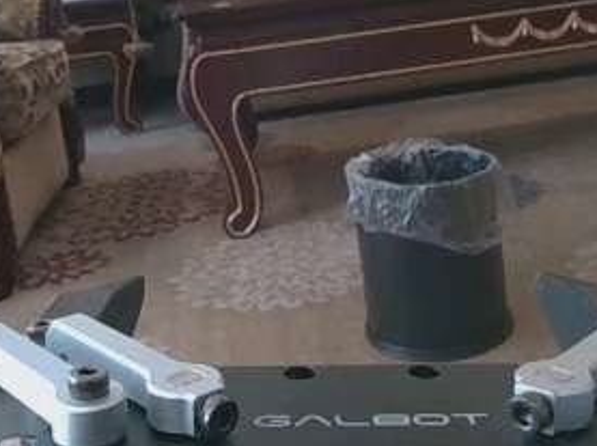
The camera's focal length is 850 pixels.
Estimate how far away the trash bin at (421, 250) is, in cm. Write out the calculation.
Actual span: about 20.0 cm
Edge pixels: (360, 255), (500, 244)
Apparent span = sqrt((500 - 360)^2 + (255 - 244)^2) = 140 px
Depth = focal length * actual span / apparent span = 850 * 20.0 / 140 = 121.4 cm
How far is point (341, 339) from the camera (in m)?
1.316
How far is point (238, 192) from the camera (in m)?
1.828
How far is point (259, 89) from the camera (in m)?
1.792
